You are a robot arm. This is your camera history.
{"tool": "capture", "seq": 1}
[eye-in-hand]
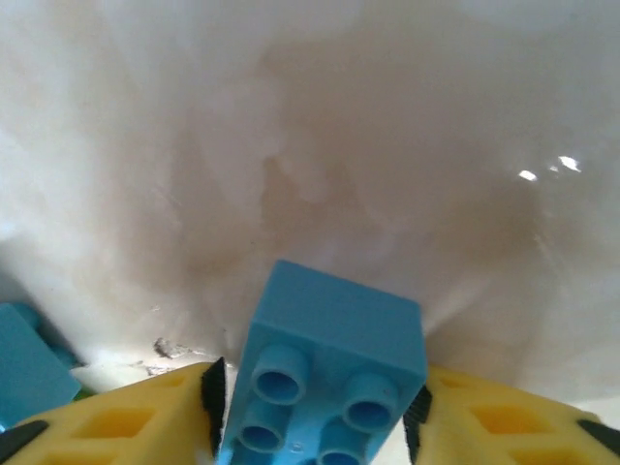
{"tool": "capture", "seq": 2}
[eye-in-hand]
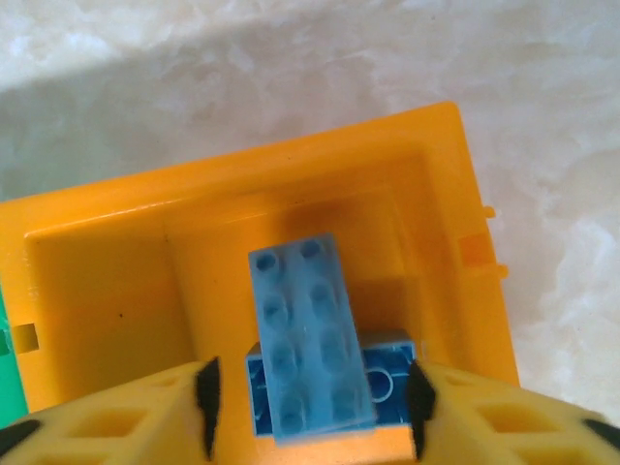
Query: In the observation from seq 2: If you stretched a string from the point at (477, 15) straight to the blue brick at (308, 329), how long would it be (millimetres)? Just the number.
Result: 147
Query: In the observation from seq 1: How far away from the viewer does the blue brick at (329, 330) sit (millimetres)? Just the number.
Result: 68
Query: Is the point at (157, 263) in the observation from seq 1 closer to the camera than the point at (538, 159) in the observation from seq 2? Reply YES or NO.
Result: YES.
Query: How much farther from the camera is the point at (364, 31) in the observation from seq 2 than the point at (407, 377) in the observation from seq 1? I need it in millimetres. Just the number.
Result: 97
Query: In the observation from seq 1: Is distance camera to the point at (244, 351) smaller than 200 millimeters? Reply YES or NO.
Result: YES.
